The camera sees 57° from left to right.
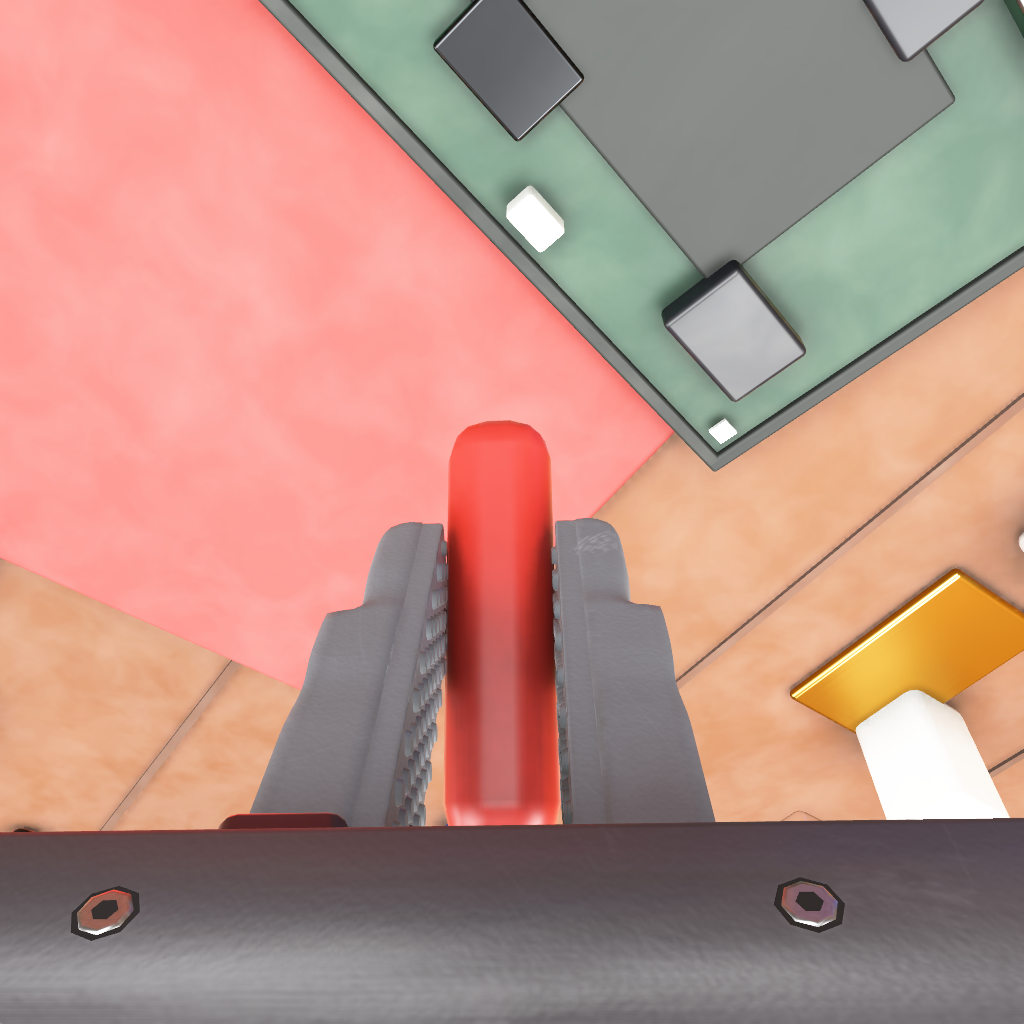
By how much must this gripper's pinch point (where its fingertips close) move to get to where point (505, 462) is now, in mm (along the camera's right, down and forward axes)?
(1, -19, -4)

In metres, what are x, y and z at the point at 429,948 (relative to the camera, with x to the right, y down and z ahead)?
(-0.006, 0.030, 0.065)

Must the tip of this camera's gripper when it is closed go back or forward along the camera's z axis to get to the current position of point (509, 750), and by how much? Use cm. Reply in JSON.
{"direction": "back", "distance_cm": 2.2}

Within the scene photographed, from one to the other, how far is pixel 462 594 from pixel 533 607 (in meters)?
0.012

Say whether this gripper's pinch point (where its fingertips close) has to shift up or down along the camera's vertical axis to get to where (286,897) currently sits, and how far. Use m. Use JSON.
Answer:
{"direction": "down", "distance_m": 0.018}

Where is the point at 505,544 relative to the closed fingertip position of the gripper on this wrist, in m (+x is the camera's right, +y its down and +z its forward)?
(0.001, -0.005, -0.010)

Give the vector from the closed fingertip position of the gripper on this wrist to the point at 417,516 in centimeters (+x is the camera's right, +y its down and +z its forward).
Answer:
(-5.1, -0.8, 37.0)

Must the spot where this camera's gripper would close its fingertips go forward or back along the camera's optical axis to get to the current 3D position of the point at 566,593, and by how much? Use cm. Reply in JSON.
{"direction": "back", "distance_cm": 2.8}

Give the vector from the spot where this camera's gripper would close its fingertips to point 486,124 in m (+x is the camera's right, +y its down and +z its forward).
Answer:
(-0.009, -0.171, 0.230)

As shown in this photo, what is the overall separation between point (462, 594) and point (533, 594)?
0.011 metres

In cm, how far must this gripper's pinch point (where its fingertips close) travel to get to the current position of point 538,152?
28.7

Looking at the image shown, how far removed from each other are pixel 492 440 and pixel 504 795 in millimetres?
58

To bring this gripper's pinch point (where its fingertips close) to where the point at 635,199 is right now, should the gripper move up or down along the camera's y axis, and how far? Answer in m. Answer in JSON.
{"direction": "up", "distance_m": 0.146}

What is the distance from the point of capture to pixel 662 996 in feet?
0.200

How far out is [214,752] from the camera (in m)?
0.685

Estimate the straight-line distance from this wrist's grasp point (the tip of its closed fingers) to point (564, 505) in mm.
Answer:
367

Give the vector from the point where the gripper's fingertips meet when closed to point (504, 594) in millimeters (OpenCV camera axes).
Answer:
(1, 3, -13)

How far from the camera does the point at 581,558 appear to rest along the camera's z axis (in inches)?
5.68

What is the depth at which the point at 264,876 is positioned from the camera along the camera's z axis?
0.071m

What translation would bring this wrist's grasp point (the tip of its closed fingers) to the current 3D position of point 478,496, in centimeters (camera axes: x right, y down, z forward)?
(-0.4, -1.3, -0.6)
